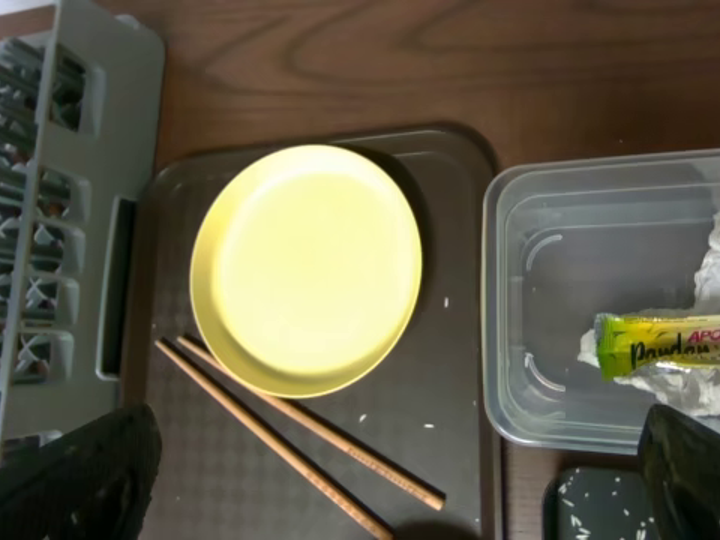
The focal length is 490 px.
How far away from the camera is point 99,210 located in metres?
0.402

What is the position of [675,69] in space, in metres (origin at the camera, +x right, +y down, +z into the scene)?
(0.211, -0.134, 0.309)

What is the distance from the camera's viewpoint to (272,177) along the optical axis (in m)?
0.391

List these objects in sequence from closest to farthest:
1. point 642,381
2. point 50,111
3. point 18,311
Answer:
point 642,381, point 18,311, point 50,111

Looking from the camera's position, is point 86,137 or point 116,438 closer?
point 116,438

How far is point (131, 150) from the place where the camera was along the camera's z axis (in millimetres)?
430

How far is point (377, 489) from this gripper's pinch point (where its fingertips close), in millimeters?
267

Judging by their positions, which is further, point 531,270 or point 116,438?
point 531,270

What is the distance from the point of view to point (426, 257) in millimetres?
348

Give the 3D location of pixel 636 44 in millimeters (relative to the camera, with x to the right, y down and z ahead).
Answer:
(191, -156, 320)

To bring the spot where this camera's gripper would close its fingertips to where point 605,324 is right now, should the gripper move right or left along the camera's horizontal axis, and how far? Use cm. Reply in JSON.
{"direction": "right", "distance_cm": 13.6}

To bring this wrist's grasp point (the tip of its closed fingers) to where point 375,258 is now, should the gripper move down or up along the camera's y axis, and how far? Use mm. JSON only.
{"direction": "up", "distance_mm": 43}

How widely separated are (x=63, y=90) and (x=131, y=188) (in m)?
0.087

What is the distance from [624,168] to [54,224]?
1.252ft

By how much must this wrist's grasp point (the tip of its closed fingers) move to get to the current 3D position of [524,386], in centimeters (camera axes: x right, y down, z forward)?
(10.0, 4.1, 21.3)

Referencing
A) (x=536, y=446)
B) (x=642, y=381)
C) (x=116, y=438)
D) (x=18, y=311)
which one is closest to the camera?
(x=116, y=438)

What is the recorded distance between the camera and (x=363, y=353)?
0.350 metres

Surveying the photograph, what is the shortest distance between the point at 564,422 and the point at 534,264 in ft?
0.334

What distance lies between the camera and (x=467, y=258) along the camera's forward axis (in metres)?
0.337

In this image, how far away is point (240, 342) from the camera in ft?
1.268

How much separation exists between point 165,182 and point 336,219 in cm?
16.8

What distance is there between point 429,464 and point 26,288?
0.304 metres

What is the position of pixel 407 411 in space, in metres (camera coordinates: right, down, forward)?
(0.033, 0.098, 0.335)

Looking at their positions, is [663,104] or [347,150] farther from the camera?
[347,150]

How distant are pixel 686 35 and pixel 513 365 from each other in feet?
0.822

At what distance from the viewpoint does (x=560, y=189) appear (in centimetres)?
23.9

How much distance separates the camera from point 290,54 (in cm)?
42.0
